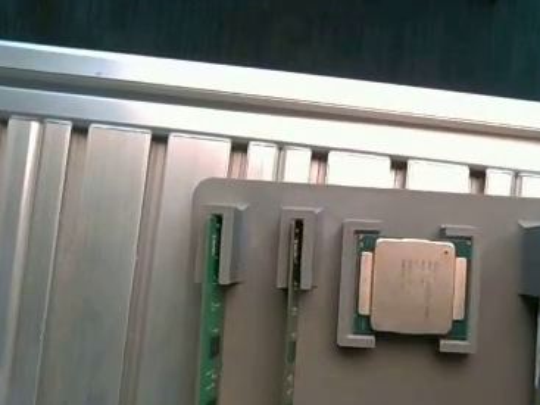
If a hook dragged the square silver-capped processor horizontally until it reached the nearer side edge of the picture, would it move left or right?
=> Right.
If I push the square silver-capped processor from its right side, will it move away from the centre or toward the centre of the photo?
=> Toward the centre.
